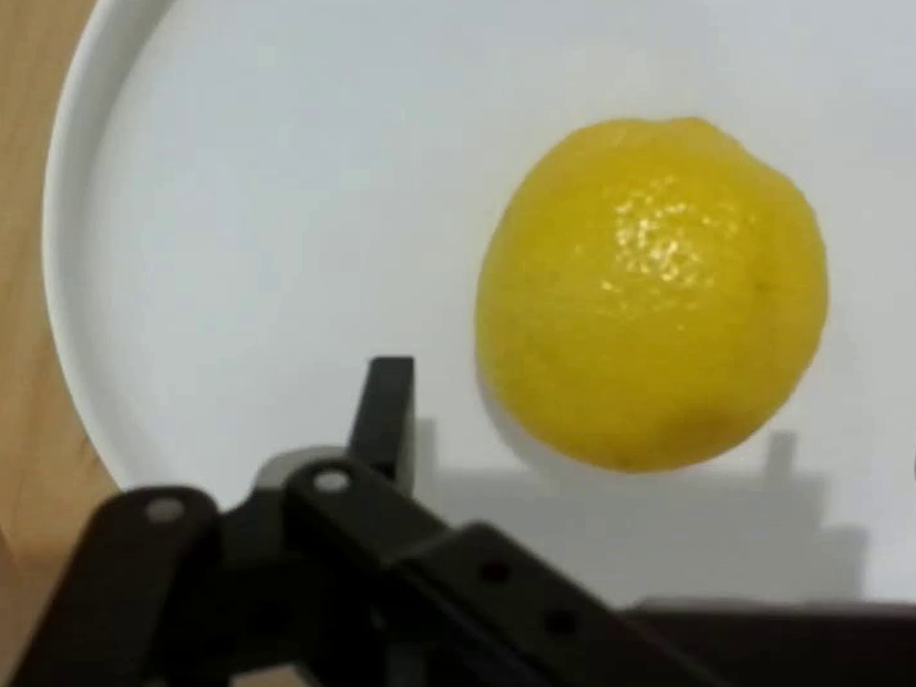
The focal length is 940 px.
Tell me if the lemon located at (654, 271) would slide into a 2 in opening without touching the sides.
no
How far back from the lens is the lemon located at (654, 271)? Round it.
Roughly 17 cm from the viewpoint.
